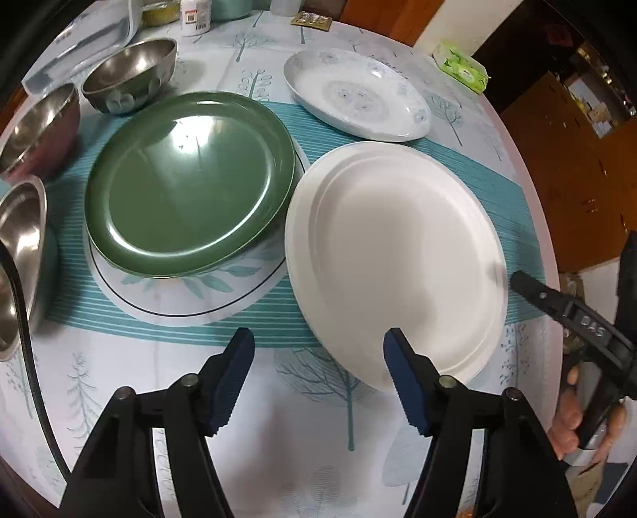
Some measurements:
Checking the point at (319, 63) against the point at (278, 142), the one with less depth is the point at (278, 142).
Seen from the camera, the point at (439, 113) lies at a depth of 11.2 inches.
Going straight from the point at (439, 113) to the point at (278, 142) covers 11.2 inches.
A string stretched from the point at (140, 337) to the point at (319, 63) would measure 13.3 inches.
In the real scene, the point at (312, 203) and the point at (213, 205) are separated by 2.8 inches, point to point.
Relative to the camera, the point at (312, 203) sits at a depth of 6.5 inches.
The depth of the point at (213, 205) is 6.4 inches.
